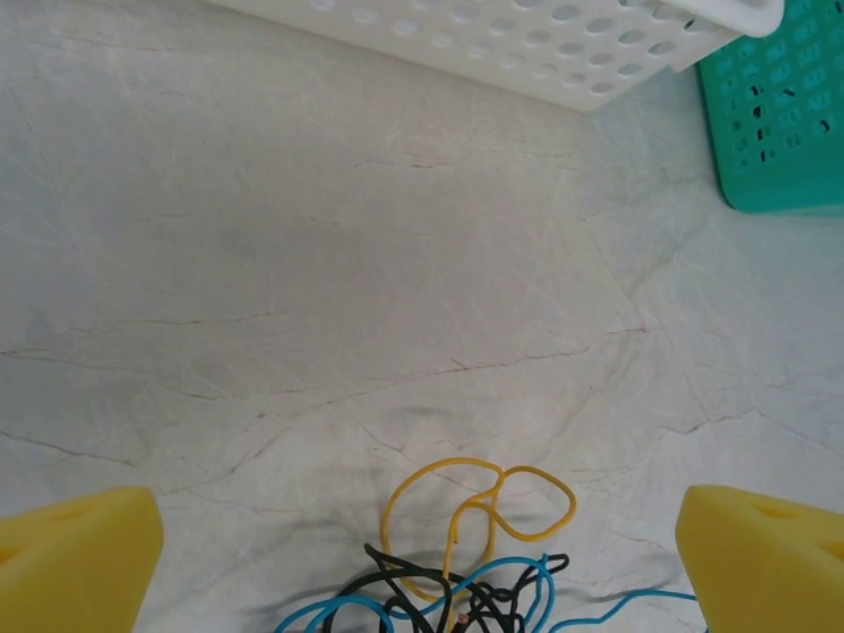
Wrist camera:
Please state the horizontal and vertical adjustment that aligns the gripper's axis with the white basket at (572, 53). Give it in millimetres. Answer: right: 58 / up: 77
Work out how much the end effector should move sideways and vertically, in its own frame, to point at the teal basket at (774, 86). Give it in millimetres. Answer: right: 163 / up: 65
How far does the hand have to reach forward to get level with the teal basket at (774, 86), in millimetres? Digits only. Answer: 187
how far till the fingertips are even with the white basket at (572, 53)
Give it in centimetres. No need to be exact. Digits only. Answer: 14
